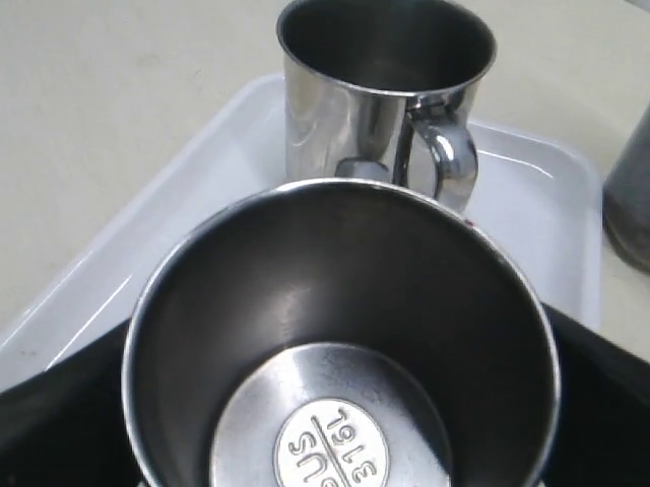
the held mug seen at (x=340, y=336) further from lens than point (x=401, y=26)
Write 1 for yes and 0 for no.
0

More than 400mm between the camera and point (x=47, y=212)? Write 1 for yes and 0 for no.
0

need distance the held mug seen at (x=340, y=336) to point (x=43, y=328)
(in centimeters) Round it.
12cm

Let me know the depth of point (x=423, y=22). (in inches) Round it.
8in

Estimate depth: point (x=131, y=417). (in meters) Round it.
0.07m

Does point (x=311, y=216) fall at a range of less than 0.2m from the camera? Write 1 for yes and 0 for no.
1

